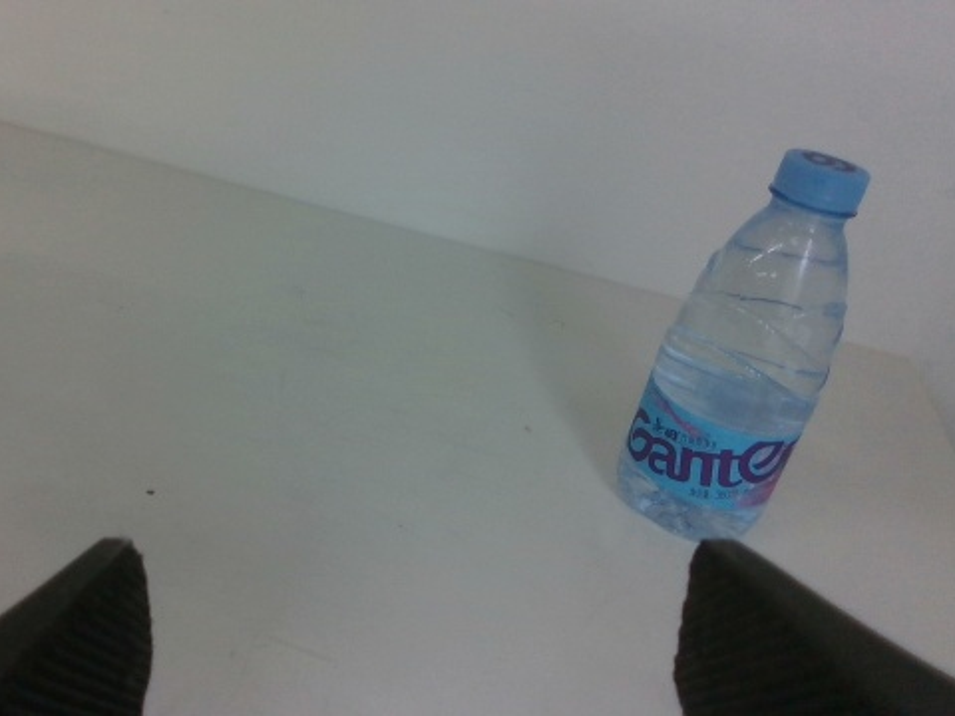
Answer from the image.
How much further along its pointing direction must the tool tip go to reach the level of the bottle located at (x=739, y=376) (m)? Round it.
0.23 m.
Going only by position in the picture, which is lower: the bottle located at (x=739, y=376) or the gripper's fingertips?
The gripper's fingertips.
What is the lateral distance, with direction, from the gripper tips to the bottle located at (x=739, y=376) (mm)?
135 mm right.
